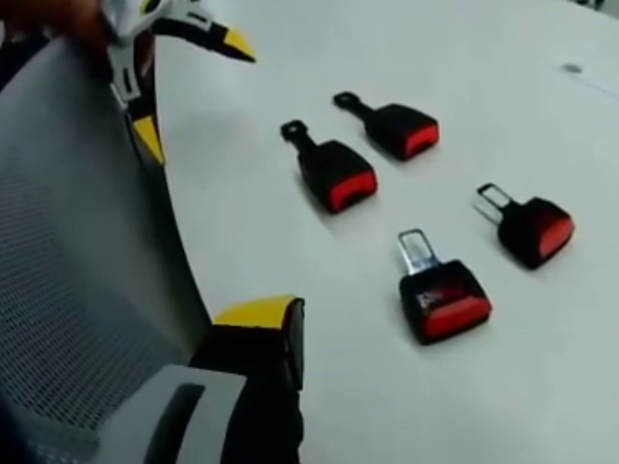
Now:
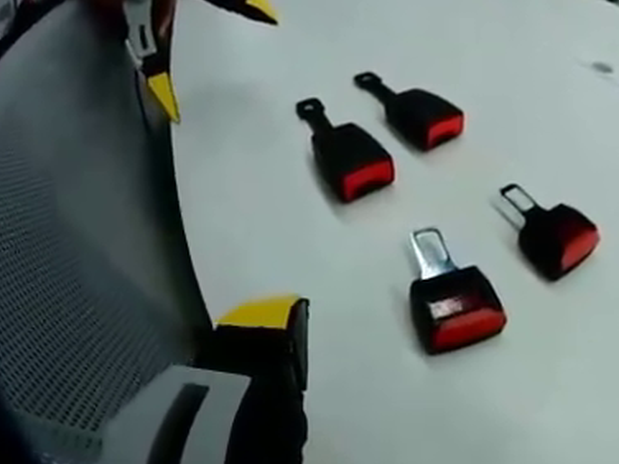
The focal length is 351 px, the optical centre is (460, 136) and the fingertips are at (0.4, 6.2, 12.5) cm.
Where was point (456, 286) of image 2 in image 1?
[441, 280]
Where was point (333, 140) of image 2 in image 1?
[317, 157]
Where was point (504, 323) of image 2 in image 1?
[490, 311]
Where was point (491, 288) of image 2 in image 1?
[475, 280]
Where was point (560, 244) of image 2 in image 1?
[537, 234]
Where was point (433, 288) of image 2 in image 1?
[421, 283]
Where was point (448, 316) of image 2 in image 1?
[436, 307]
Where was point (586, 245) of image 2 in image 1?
[563, 234]
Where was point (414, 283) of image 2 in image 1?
[402, 280]
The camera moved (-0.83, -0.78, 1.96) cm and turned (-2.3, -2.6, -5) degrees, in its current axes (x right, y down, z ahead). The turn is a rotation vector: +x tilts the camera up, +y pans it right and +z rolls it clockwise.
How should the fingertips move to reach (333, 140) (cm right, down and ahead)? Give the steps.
In image 1: (317, 157)
Lens distortion: small
With the camera's turn undone = (317, 157) rotated by (2.3, 2.6, 5) degrees = (335, 131)
Parallax in y = 131 - 140 = -9 px, too small to triangulate
Depth by eye ~ 28.2 cm
Right of the camera ~ -10.7 cm
Down from the camera ~ 0.4 cm
Offset = (right, down, depth) - fingertips = (-10.7, 0.4, 28.2) - (0.4, 6.2, 12.5) = (-11.1, -5.8, 15.7) cm
Would closing now pinch that exact spot? no
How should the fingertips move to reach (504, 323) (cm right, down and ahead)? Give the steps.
In image 1: (490, 311)
Lens distortion: too large to triangulate
Depth by eye ~ 19.2 cm
Right of the camera ~ 2.7 cm
Down from the camera ~ 11.5 cm
Offset = (right, down, depth) - fingertips = (2.7, 11.5, 19.2) - (0.4, 6.2, 12.5) = (2.3, 5.3, 6.7) cm
Would closing now pinch that exact spot? no
